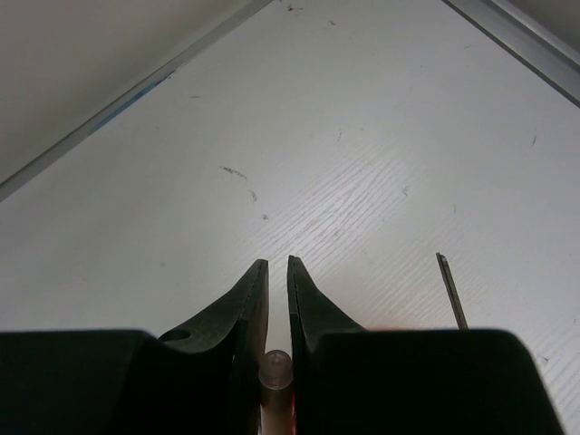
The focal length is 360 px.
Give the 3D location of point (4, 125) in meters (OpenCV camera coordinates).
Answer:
(-0.238, -0.078, 0.294)

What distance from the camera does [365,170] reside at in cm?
30.3

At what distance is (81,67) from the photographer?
11.83 inches

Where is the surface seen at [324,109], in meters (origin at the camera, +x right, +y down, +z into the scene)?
(0.030, -0.100, 0.321)

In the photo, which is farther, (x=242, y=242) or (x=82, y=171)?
(x=82, y=171)

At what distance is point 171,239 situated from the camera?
0.300m

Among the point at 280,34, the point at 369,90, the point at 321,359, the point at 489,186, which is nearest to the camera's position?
the point at 321,359

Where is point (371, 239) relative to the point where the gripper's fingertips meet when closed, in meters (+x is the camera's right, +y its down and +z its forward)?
(0.069, -0.004, 0.138)

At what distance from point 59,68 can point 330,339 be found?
0.347 m

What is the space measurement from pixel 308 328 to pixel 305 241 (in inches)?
8.42

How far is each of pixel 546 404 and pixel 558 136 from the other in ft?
1.143

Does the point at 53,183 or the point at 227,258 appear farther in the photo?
the point at 53,183

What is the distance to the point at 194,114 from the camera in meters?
0.331

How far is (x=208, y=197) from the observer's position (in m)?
0.308

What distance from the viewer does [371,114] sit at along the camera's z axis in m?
0.316

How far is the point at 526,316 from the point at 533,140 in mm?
147

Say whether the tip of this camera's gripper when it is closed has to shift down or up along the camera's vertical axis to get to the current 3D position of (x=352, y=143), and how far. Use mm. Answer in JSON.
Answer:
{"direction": "up", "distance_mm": 85}

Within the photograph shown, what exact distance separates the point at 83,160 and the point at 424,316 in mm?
324

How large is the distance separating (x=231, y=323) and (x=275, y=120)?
0.872 feet

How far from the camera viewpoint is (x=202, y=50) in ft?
1.146

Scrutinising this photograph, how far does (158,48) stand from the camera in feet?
1.116

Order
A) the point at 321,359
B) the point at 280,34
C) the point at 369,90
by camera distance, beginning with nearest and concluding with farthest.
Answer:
the point at 321,359
the point at 369,90
the point at 280,34

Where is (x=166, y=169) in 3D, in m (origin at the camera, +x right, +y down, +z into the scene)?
(-0.112, -0.045, 0.318)

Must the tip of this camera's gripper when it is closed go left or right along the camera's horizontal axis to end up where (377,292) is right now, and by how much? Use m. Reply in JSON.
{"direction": "right", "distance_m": 0.071}

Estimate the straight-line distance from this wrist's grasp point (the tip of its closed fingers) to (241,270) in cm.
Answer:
14.6

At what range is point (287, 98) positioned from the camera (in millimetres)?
327

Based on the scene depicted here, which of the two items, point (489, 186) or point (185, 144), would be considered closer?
point (489, 186)
